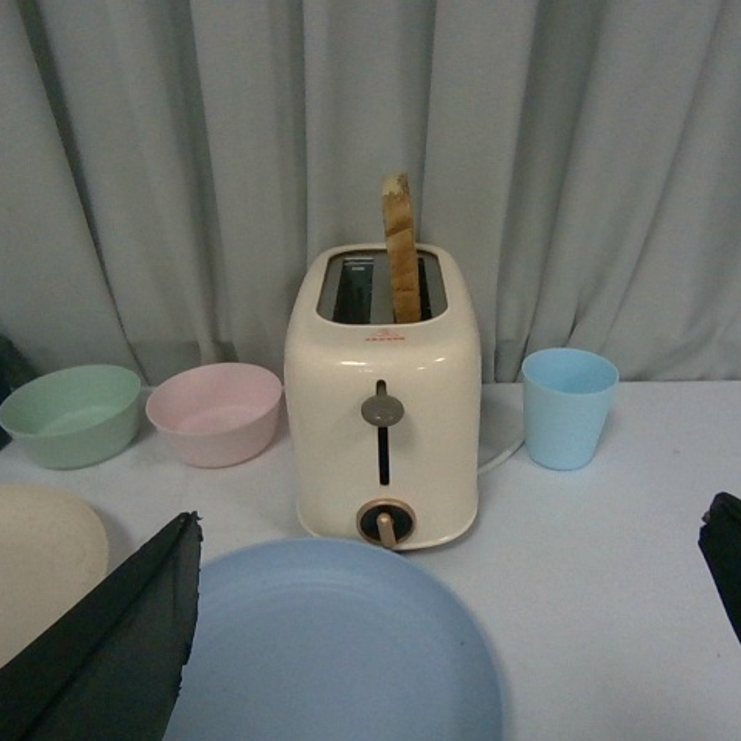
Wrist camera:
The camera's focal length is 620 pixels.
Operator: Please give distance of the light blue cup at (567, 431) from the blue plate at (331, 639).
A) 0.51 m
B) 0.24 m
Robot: B
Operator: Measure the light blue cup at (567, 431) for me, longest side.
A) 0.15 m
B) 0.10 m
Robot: B
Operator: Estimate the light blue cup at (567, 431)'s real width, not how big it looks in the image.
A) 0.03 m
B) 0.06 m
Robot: B
